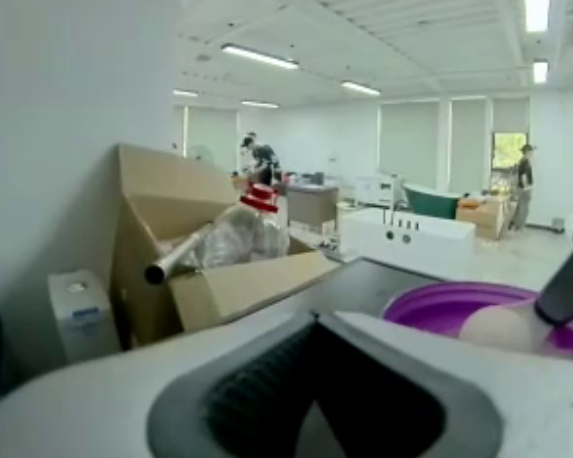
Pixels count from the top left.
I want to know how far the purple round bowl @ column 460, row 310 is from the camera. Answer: 0.23 m
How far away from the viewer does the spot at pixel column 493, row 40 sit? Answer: 2.46 m
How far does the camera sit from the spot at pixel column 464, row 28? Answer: 2.37 m
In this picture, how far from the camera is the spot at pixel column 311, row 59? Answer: 3.76 m
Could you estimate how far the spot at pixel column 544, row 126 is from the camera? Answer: 3.37 m
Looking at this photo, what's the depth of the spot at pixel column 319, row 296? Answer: 0.55 m
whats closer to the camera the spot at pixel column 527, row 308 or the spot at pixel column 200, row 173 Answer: the spot at pixel column 527, row 308
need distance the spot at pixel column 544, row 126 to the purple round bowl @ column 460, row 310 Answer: 5.19 m
